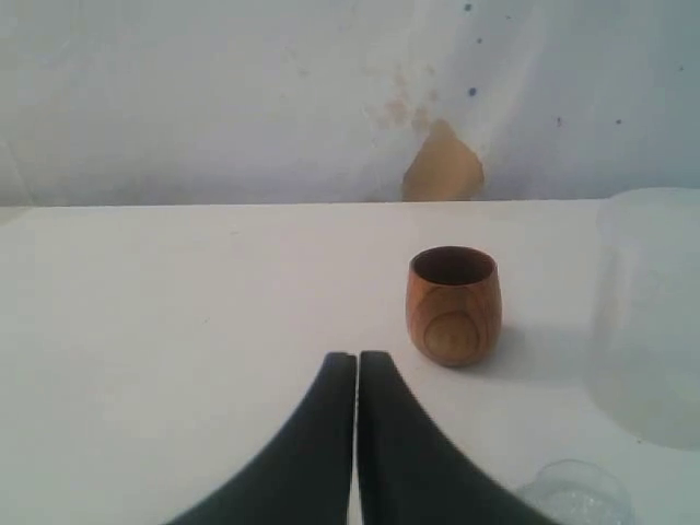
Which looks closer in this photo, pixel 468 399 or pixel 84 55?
pixel 468 399

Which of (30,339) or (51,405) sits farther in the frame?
(30,339)

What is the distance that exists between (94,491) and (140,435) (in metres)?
0.048

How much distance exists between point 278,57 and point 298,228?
0.243m

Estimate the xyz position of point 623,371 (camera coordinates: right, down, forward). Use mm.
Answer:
(207, 100, 408)

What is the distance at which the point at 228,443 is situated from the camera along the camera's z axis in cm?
37.4

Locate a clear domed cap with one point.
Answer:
(574, 498)

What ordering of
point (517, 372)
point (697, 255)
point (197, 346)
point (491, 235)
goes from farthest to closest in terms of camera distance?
1. point (491, 235)
2. point (697, 255)
3. point (197, 346)
4. point (517, 372)

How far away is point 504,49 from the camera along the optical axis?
0.709m

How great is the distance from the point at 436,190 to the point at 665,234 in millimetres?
308

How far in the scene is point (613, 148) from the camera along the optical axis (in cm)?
74.4

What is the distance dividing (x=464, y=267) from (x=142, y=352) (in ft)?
0.947

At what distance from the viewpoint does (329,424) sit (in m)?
0.084

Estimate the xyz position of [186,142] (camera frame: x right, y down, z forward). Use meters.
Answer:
(-0.245, -0.145, 0.819)

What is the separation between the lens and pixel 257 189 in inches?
33.20

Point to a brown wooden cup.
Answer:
(456, 305)

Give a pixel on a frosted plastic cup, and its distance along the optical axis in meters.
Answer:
[651,317], 0.464 meters

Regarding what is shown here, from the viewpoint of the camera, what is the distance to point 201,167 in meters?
0.836

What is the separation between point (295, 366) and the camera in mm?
444

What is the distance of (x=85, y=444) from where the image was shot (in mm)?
383
